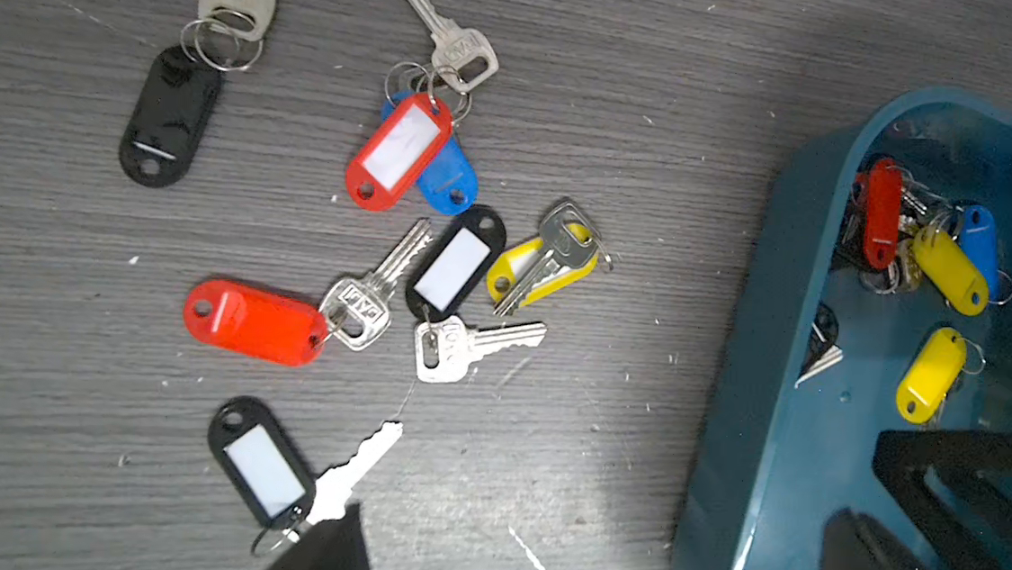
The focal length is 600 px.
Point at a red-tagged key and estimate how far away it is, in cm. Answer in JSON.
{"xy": [246, 320], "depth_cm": 21.9}
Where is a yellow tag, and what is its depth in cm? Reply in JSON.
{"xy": [941, 260], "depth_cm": 28.4}
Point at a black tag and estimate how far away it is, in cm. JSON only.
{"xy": [174, 106], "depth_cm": 21.2}
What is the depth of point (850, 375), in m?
0.29
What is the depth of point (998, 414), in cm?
29.3
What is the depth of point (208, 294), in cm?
21.7
